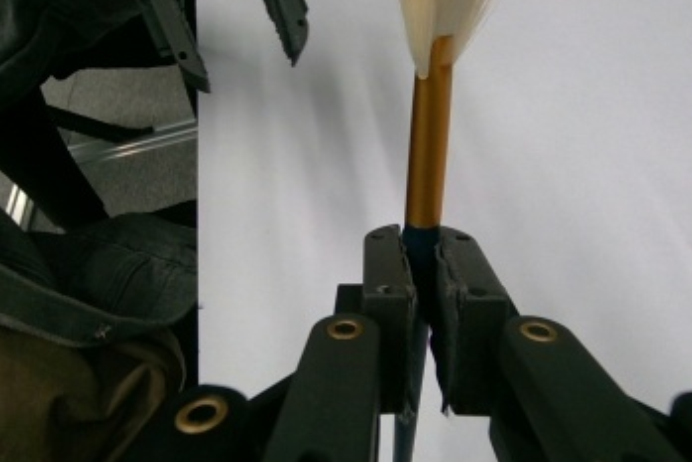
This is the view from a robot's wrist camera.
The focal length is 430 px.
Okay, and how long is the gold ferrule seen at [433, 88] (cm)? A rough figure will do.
4
